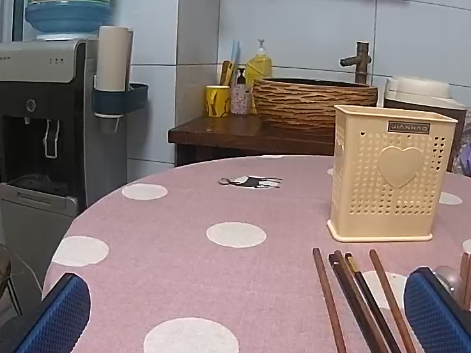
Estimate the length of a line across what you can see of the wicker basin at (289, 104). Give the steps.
Real size ≈ 14.0 cm
Opposite edges: (311, 130), (316, 80)
Apparent size = √((316 − 311)² + (130 − 80)²) = 50 px
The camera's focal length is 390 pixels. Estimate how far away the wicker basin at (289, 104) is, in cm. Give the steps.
Depth = focal length × real size ÷ apparent size = 390 × 14.0 ÷ 50 = 109.2 cm
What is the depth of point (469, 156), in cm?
92.1
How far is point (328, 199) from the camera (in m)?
0.600
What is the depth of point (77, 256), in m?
0.386
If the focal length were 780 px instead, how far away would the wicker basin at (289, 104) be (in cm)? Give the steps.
Depth = focal length × real size ÷ apparent size = 780 × 14.0 ÷ 50 = 218.4 cm
